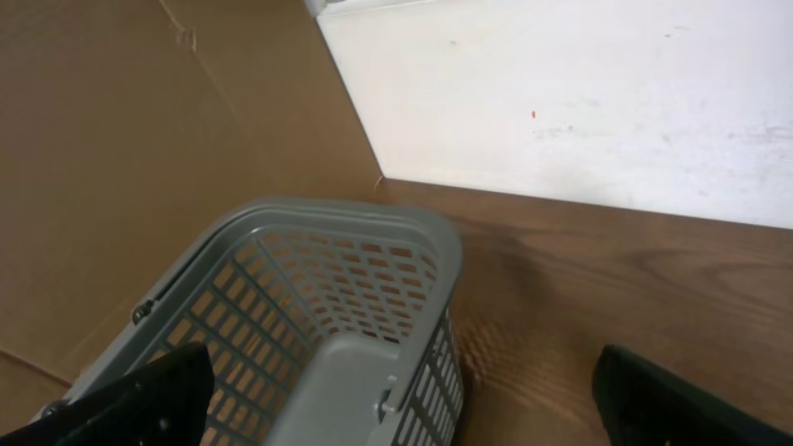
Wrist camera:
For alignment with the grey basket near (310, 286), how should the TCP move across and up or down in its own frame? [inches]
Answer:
left: 4.6; down: 9.2
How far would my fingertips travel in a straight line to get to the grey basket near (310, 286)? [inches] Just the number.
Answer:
17.6
